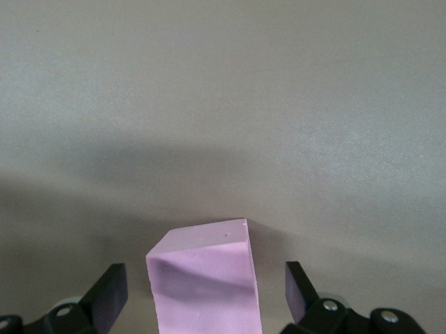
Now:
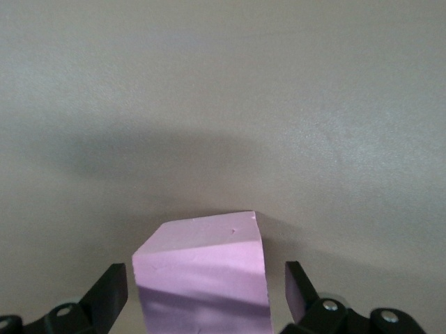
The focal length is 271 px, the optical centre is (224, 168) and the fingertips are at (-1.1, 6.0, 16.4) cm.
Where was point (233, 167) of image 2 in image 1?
[228, 181]
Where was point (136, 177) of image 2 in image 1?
[145, 188]
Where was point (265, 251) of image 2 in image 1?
[253, 251]
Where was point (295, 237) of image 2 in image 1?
[281, 240]
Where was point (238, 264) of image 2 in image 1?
[230, 260]
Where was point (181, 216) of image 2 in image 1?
[184, 224]
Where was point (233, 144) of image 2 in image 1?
[228, 162]
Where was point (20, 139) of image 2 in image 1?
[42, 149]
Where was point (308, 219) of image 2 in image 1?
[292, 225]
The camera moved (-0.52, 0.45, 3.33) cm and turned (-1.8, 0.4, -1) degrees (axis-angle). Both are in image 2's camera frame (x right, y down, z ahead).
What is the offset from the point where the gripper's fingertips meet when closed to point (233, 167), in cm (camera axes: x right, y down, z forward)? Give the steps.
Match in image 1: (228, 181)
Lens distortion: small
Corrected for the turn = (228, 181) rotated by (1.8, -0.4, 1) degrees = (226, 173)
Disparity in x = 226 - 233 = -7 px, too small to triangulate
Depth by eye ≈ 17.9 cm
Right of the camera = (x - centre x) · depth / focal length = (233 - 224) · 17.9 / 271 = 0.6 cm
Down from the camera = (y - centre y) · depth / focal length = (167 - 168) · 17.9 / 271 = -0.1 cm
Offset = (right, down, depth) - fingertips = (0.6, -0.1, 17.9) - (-1.1, 6.0, 16.4) = (1.7, -6.1, 1.5) cm
Would the fingertips close on that exact spot? no
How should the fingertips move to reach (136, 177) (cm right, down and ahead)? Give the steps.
Match in image 1: (145, 188)
Lens distortion: small
Corrected for the turn = (145, 188) rotated by (1.8, -0.4, 1) degrees = (143, 178)
Disparity in x = 143 - 136 = 7 px, too small to triangulate
Depth by eye ≈ 18.4 cm
Right of the camera = (x - centre x) · depth / focal length = (136 - 224) · 18.4 / 271 = -6.0 cm
Down from the camera = (y - centre y) · depth / focal length = (177 - 168) · 18.4 / 271 = 0.6 cm
Offset = (right, down, depth) - fingertips = (-6.0, 0.6, 18.4) - (-1.1, 6.0, 16.4) = (-4.9, -5.4, 2.0) cm
Would the fingertips close on that exact spot? no
